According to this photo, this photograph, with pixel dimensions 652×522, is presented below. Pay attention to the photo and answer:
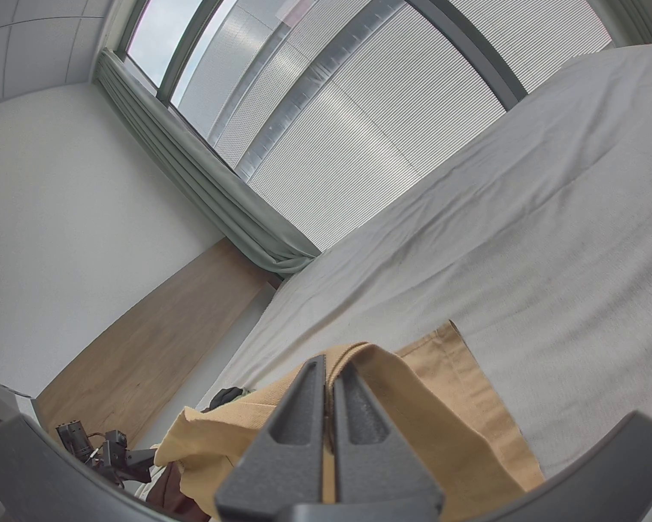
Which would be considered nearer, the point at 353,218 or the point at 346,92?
the point at 346,92

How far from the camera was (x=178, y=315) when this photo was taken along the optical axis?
925 millimetres

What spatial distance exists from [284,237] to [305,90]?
0.798m

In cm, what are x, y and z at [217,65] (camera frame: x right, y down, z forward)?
(-66.8, -116.9, 95.8)

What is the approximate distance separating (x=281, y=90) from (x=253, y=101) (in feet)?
0.633

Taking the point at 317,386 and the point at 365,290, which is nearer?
the point at 317,386

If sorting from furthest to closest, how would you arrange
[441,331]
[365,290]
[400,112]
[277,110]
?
[277,110]
[400,112]
[365,290]
[441,331]

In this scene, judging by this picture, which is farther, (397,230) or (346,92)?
(346,92)

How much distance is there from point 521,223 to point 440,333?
8.28 inches

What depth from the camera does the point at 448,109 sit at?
0.782m

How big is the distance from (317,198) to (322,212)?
0.088 meters

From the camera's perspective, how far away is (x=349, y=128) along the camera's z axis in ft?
3.148

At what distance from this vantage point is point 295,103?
3.165 feet

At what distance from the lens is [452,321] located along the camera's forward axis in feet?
0.859

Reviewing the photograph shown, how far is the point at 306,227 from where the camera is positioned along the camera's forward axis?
1.311m

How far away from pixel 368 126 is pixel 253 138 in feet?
2.221

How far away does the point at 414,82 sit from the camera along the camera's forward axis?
2.509 feet

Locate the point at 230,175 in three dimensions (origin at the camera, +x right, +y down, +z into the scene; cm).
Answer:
(-55.2, -48.2, 115.4)

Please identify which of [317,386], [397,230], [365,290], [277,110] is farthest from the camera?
[277,110]

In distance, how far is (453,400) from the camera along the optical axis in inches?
6.95

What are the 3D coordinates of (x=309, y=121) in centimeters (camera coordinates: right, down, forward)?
(-8.6, -70.3, 99.4)

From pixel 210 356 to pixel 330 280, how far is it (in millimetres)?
696

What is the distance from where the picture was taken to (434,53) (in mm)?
665
